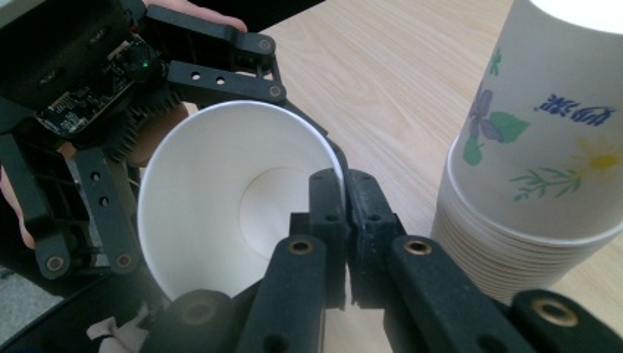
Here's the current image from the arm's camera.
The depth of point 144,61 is 5 inches.
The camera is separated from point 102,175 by 5 inches.
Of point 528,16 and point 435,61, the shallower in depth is point 528,16.
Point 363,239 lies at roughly 3 inches from the camera.
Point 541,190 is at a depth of 4 inches.
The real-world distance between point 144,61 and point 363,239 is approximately 4 inches.
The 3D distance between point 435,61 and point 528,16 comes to 11 inches.
